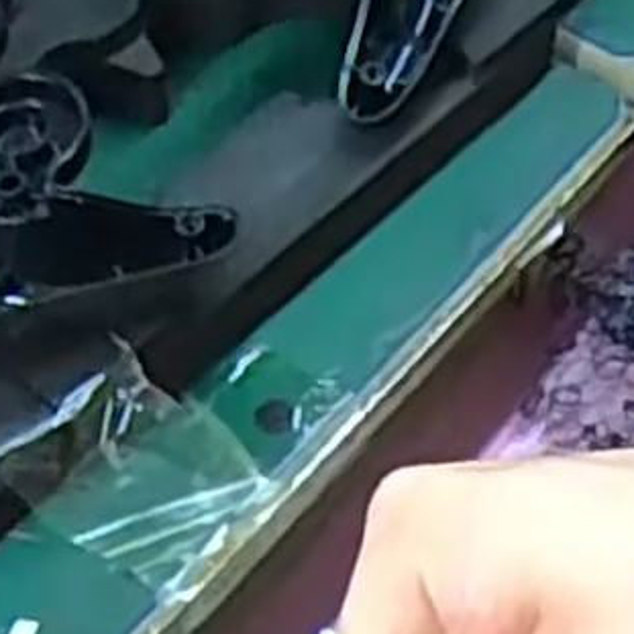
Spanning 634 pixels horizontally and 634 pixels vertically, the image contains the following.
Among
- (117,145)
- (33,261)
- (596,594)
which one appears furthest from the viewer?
(117,145)

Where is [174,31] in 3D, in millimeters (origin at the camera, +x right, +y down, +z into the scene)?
(-48, -95, 476)

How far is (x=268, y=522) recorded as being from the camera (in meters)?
0.367

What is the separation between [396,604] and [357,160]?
0.176 metres

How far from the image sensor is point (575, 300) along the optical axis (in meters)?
0.505

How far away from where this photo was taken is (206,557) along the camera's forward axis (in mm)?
360

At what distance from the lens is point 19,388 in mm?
353

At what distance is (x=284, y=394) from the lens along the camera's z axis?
0.386 meters

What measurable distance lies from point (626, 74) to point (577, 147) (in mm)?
41

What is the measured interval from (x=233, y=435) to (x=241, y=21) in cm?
15.4

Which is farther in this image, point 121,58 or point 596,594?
point 121,58

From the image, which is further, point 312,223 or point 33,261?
point 312,223

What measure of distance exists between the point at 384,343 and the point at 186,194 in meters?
0.079

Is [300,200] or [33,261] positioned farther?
[300,200]

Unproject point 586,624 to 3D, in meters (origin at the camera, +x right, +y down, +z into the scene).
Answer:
(0.046, 0.053, 0.246)

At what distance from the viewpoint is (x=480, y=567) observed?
0.836ft

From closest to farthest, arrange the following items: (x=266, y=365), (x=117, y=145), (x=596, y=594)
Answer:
(x=596, y=594)
(x=266, y=365)
(x=117, y=145)

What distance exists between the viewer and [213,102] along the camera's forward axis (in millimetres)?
452

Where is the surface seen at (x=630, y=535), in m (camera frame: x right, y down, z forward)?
(0.055, 0.038, 0.252)

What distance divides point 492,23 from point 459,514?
201 millimetres

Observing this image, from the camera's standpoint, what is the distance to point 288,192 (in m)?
0.407

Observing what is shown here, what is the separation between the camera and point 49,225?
13.55 inches

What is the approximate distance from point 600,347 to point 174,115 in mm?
166
